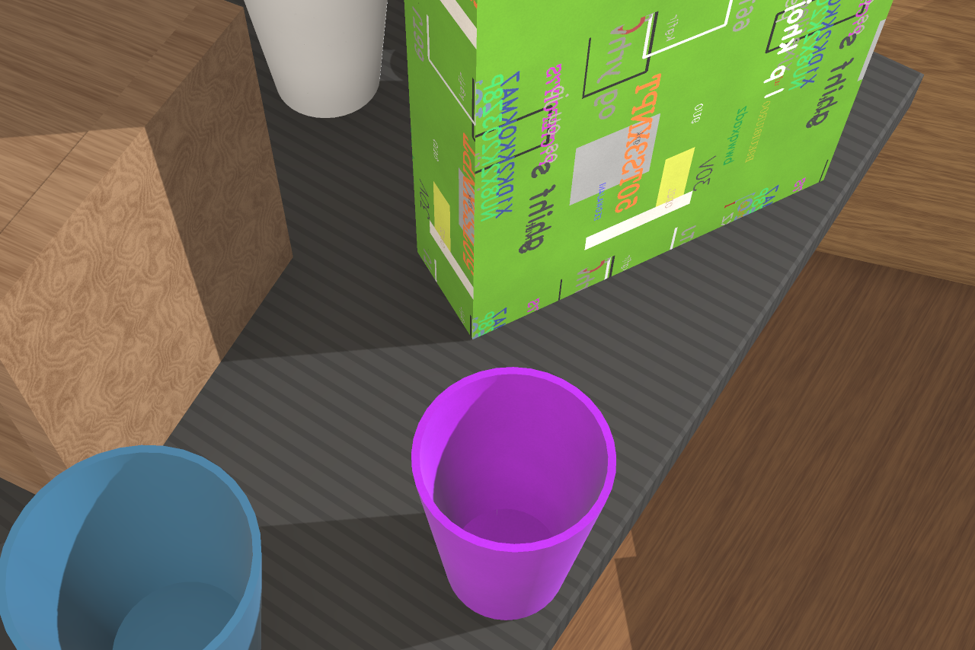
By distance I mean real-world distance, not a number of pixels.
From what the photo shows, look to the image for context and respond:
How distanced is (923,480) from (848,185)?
3.036 ft

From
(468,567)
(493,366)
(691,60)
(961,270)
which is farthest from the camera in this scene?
(961,270)

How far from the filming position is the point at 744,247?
2.050ft

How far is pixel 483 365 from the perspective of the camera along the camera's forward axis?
0.59 meters

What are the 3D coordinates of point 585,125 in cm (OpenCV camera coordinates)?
(3.9, -8.0, 50.0)

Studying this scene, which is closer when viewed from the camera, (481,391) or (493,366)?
(481,391)

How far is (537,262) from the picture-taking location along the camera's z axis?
56.6cm

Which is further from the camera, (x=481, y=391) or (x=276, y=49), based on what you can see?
(x=276, y=49)

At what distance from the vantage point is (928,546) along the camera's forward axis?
143.0cm

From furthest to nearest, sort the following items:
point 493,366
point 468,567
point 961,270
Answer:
1. point 961,270
2. point 493,366
3. point 468,567

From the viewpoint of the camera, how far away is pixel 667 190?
574 millimetres

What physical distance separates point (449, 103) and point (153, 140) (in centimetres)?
11.2

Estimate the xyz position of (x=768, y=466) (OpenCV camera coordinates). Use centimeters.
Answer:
(33.5, 16.8, 148.1)

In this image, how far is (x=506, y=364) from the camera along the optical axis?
586 mm

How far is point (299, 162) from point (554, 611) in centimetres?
27.2

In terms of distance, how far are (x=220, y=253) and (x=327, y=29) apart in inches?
5.23

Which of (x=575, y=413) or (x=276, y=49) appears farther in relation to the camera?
(x=276, y=49)

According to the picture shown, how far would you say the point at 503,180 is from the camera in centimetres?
50.1

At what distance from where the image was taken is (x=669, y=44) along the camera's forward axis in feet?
1.59

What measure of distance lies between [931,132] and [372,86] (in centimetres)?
95.1

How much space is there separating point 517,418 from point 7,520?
0.759ft

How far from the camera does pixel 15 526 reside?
0.43 m

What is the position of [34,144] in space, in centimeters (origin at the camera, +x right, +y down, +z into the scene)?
(-16.0, -6.4, 44.0)
